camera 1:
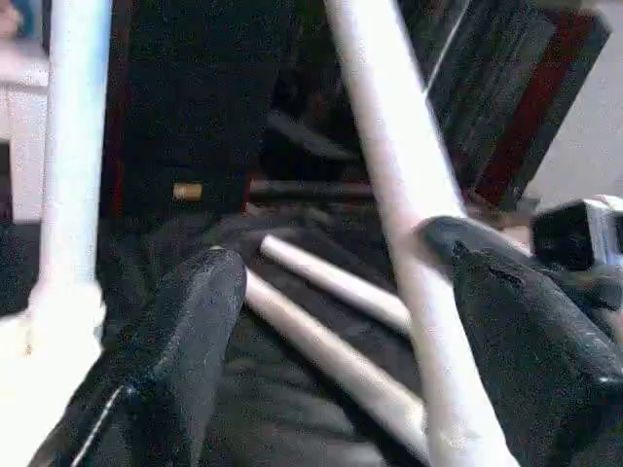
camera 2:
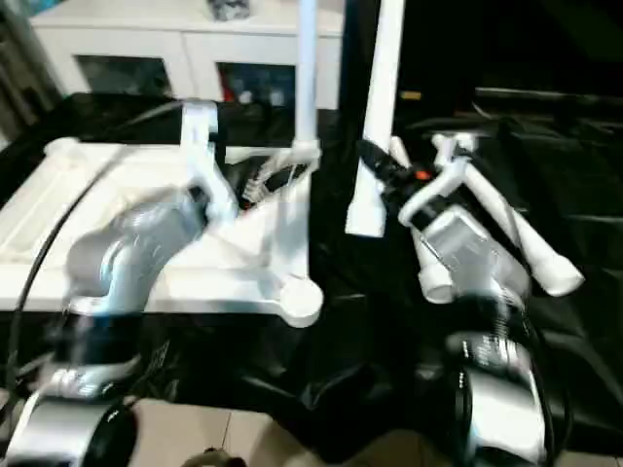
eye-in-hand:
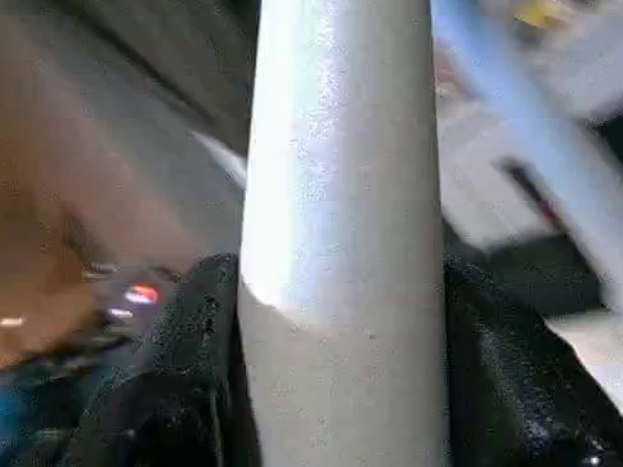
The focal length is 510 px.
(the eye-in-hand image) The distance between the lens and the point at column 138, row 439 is 2.4 inches.
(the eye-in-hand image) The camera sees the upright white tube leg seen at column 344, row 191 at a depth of 3.6 inches.
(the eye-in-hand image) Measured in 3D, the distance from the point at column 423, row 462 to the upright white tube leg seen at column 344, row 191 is 1.9 inches.
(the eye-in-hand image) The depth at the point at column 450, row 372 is 3.5 inches.
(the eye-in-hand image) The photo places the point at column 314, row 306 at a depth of 3.3 inches.
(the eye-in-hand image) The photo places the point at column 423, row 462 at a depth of 3.2 inches.
